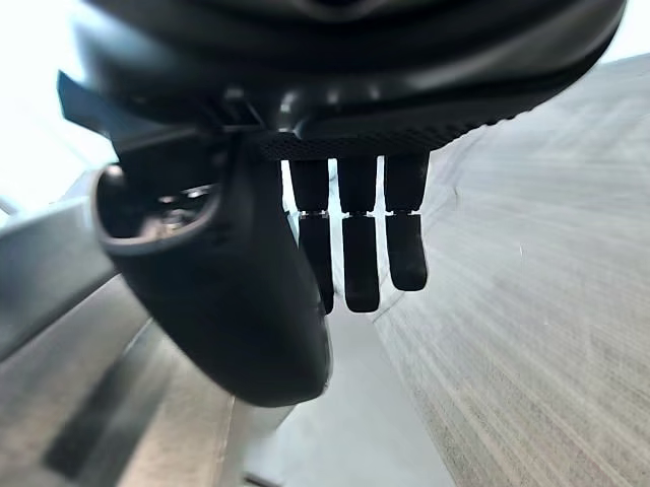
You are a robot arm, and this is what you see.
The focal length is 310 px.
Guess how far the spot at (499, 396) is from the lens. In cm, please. Roughly 18.0 centimeters
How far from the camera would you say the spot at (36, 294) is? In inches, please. Roughly 3.3 inches
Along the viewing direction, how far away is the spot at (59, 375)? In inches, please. Roughly 3.2 inches
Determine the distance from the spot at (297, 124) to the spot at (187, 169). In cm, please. Roughly 1.7 centimeters
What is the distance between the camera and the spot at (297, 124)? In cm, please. Roughly 4.5 centimeters
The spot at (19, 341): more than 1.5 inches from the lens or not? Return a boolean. True
